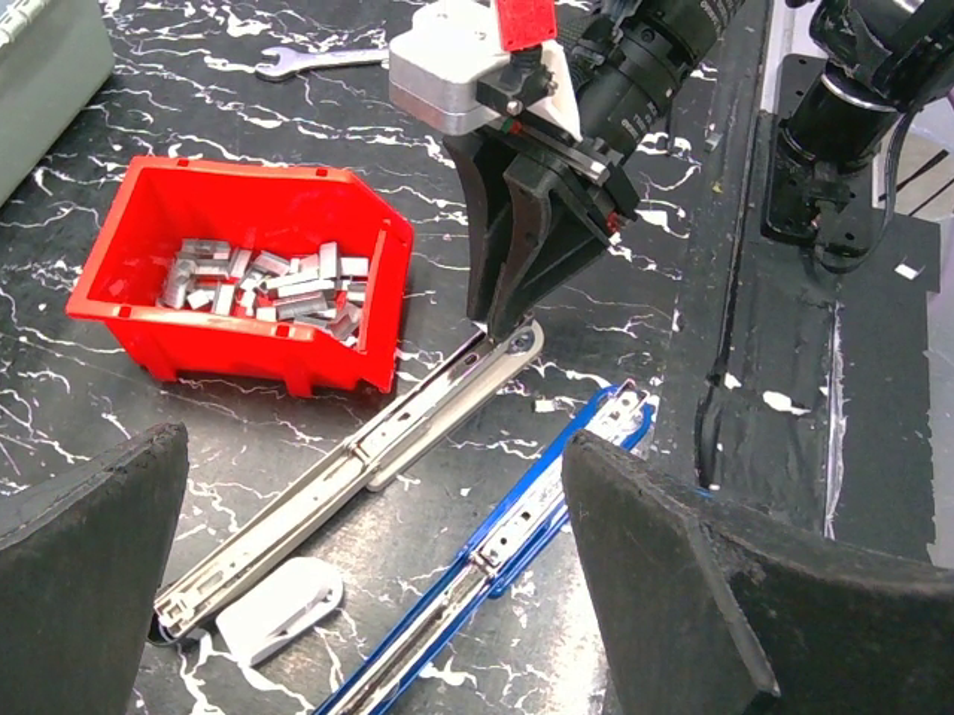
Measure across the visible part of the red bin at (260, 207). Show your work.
Actual size ≈ 18.7 cm
Opposite edges: (89, 255), (403, 292)
Apparent size = √((403 - 89)² + (292 - 255)²) = 316 px
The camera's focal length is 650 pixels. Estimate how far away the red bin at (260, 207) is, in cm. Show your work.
Depth = focal length × actual size / apparent size = 650 × 18.7 / 316 = 38.5 cm
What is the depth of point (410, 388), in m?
0.408
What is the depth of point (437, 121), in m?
0.242
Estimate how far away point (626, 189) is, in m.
0.283
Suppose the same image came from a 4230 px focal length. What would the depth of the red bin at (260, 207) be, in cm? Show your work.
Depth = focal length × actual size / apparent size = 4230 × 18.7 / 316 = 250.3 cm
